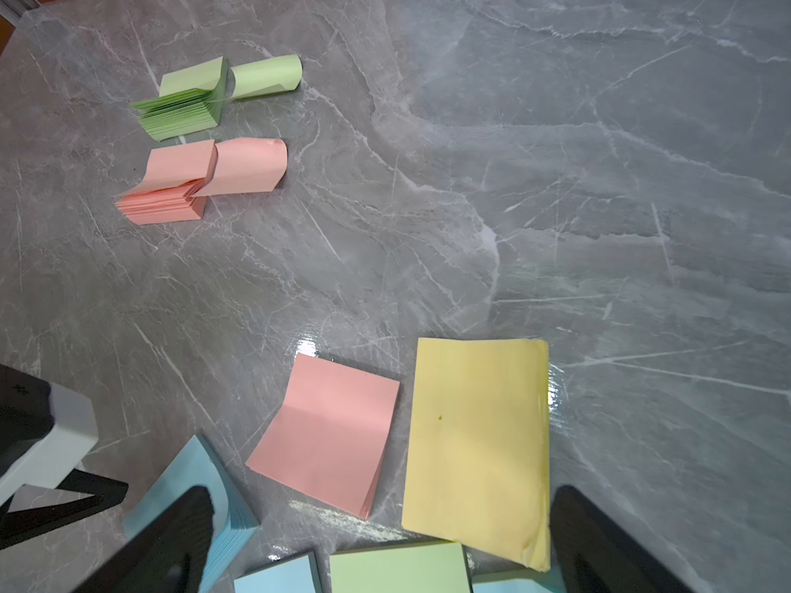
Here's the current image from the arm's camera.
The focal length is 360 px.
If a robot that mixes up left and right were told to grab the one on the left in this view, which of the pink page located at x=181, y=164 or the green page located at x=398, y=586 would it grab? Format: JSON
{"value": "the green page"}
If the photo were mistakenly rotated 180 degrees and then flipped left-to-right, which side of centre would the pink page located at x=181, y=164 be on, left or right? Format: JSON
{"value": "left"}
